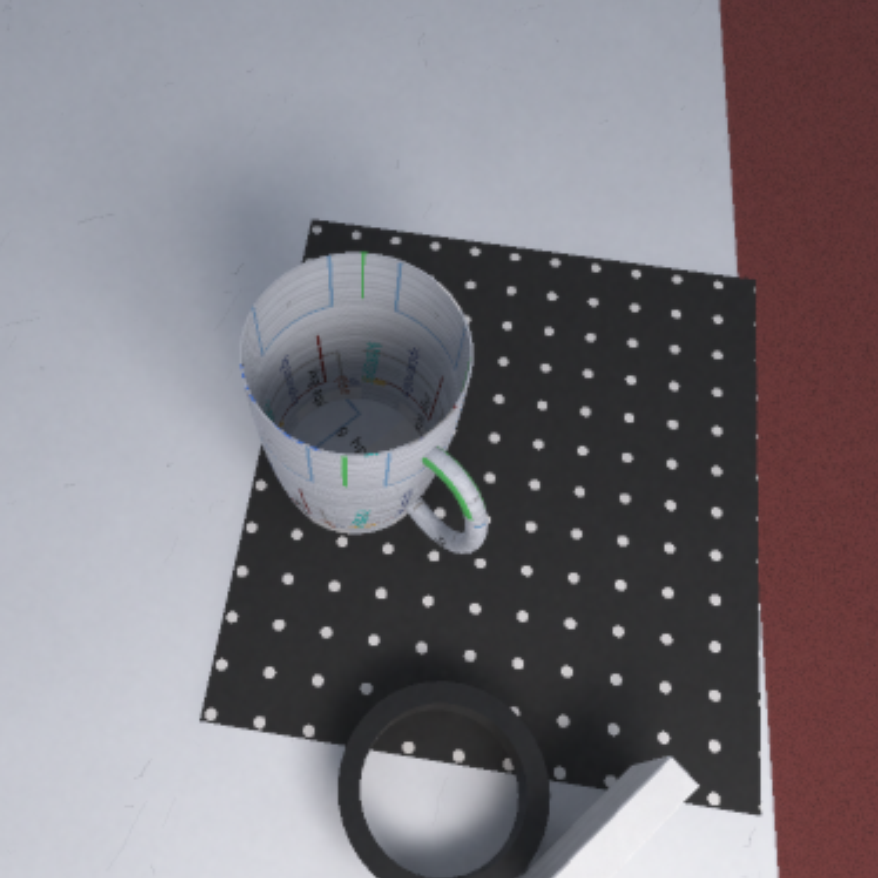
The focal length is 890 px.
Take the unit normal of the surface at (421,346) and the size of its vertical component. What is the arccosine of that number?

87°

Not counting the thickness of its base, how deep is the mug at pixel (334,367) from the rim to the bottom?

12.2 centimetres

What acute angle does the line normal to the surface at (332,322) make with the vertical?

87°

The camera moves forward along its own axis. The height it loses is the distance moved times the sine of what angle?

65°

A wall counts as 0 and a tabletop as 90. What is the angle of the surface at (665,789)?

90°

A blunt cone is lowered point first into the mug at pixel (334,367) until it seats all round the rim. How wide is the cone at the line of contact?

9.6 centimetres

